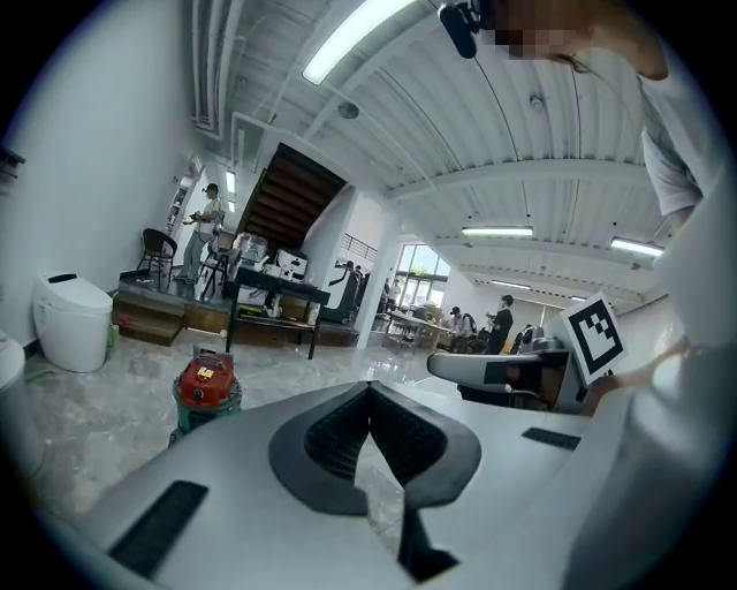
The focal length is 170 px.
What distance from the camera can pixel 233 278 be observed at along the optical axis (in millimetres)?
2395

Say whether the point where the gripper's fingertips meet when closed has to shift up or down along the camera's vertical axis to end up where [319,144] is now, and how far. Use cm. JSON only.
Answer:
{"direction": "up", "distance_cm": 216.6}

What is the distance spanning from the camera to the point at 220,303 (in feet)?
6.149

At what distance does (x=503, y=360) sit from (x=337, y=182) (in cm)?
332.7

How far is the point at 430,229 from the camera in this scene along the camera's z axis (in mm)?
3821

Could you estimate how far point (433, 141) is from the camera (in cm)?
155.6

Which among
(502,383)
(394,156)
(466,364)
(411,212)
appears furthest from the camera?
(411,212)

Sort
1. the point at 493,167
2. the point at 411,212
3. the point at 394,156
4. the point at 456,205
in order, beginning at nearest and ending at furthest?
the point at 493,167, the point at 394,156, the point at 456,205, the point at 411,212

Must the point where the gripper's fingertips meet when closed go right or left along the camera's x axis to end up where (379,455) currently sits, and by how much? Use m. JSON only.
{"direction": "right", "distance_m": 0.070}

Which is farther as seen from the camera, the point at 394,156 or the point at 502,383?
the point at 394,156

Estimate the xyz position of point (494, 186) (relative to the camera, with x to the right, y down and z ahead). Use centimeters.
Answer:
(175.5, -152.4, 182.8)

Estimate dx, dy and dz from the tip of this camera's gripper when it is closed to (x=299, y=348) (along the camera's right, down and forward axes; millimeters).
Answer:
(-912, 649, 2110)

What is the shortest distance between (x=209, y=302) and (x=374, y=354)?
2.642 m

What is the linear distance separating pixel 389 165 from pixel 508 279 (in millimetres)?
4268

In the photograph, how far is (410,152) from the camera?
6.078 feet

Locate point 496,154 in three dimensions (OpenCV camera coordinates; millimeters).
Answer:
(1480, -1617, 1365)

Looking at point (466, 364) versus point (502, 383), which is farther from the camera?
point (466, 364)

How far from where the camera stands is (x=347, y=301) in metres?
3.268

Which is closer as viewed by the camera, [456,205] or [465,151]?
[465,151]

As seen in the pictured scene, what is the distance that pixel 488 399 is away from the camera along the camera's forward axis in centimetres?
12.3

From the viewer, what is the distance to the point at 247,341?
182.8cm

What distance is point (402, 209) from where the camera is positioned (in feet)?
10.126

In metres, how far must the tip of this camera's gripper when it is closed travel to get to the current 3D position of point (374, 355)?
3.012

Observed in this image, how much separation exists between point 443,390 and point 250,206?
4093 mm

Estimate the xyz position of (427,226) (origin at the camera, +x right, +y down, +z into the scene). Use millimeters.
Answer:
(1397, -1614, 3697)

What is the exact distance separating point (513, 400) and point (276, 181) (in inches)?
138.26

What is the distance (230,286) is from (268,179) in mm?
1931
